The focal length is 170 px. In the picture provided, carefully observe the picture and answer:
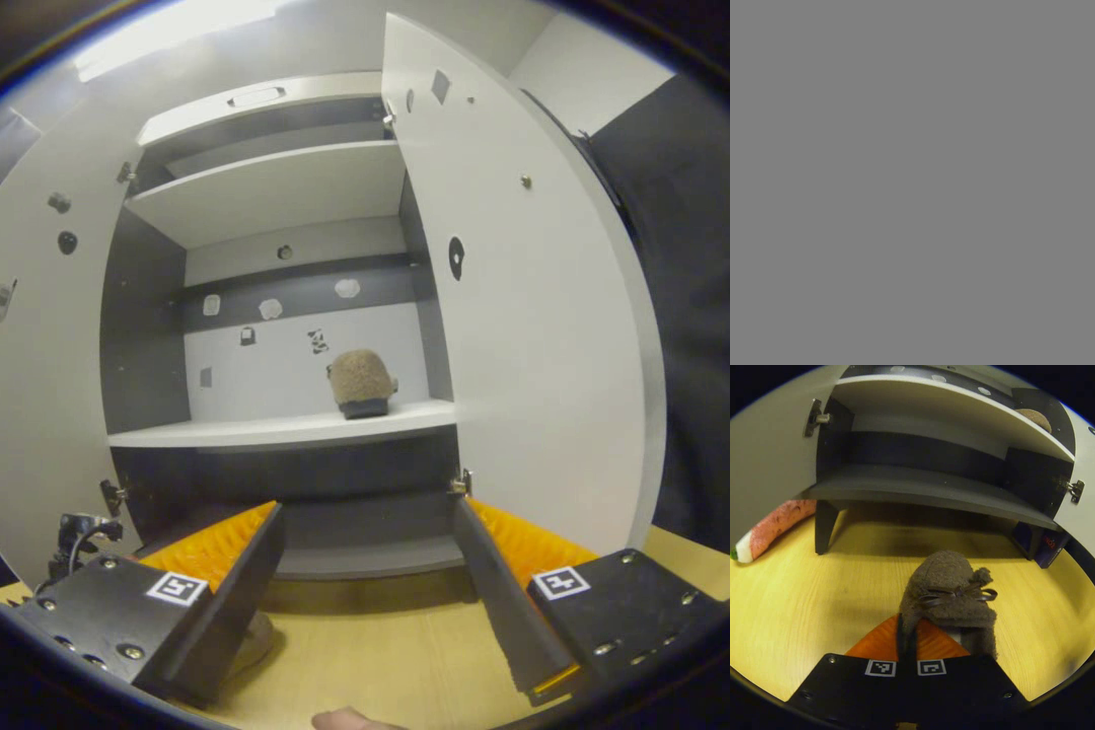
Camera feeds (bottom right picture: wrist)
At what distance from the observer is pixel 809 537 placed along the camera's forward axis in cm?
25.6

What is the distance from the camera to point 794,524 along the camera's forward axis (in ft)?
0.91

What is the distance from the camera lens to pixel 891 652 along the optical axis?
0.08 meters

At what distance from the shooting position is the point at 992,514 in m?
0.20

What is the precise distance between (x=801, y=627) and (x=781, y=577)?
0.311 ft

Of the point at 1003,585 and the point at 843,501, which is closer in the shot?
the point at 843,501

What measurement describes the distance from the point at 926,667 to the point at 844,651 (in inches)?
4.47

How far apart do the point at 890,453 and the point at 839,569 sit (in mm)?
373

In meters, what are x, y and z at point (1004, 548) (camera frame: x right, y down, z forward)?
(0.226, 0.001, 0.355)

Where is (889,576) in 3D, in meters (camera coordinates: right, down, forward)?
(-0.032, 0.046, 0.223)

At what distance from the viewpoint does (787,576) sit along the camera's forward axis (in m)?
0.18

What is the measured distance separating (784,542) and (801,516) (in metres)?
0.08

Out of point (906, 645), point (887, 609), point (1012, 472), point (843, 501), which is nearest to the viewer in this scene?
point (906, 645)

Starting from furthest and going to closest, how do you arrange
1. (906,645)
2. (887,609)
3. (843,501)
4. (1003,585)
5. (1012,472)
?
(1012,472) → (1003,585) → (843,501) → (887,609) → (906,645)

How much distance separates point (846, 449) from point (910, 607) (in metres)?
0.42

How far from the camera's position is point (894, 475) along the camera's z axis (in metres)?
0.25

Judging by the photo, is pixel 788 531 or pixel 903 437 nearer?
pixel 788 531

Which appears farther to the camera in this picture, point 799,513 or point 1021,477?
point 1021,477

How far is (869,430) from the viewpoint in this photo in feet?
1.01

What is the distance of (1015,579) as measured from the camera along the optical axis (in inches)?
10.73

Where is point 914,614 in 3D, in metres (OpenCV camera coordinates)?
(0.002, 0.066, 0.129)

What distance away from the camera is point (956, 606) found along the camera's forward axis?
0.12m

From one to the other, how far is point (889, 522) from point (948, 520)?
0.15 m
